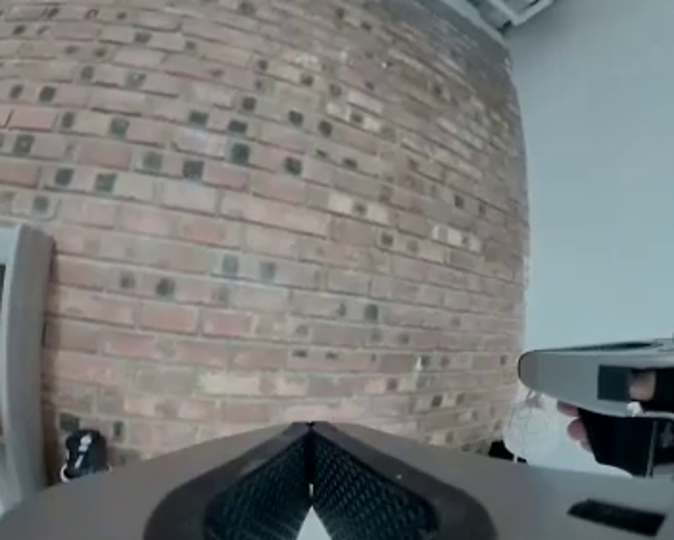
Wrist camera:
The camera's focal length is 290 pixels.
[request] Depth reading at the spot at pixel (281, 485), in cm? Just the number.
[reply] 7.8
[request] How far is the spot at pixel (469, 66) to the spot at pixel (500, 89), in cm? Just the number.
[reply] 18.9
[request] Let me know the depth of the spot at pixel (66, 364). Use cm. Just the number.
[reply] 37.6
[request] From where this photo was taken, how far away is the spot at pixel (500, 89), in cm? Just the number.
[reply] 102.8
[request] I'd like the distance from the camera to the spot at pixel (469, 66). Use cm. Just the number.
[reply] 94.3
